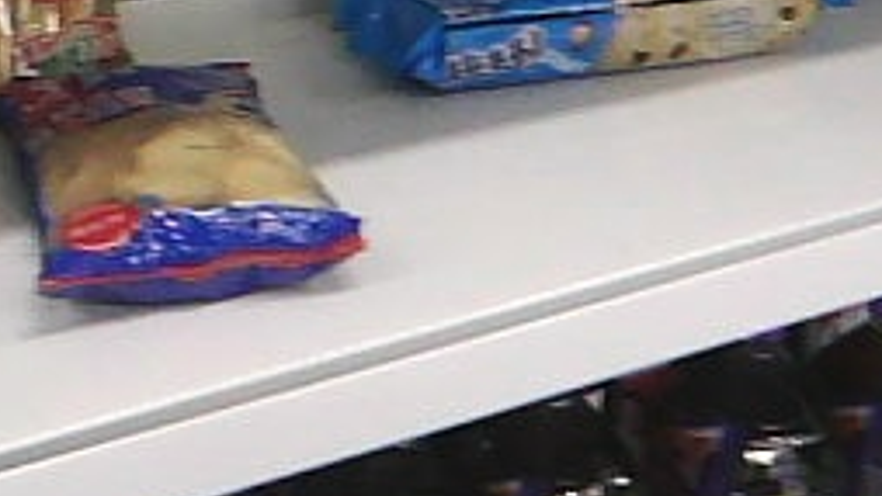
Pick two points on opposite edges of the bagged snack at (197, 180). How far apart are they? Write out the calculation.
Actual span ~ 10.5 cm
Edges: (34, 196), (307, 170)
Apparent span = sqrt((307 - 34)**2 + (196 - 170)**2) = 274 px
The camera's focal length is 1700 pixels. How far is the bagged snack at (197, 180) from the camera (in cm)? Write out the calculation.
Distance = focal length * actual span / apparent span = 1700 * 10.5 / 274 = 65.1 cm
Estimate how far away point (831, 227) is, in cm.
66.7
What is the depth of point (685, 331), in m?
0.633
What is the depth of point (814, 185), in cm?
69.8
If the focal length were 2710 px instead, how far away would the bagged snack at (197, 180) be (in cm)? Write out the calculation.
Distance = focal length * actual span / apparent span = 2710 * 10.5 / 274 = 103.9 cm
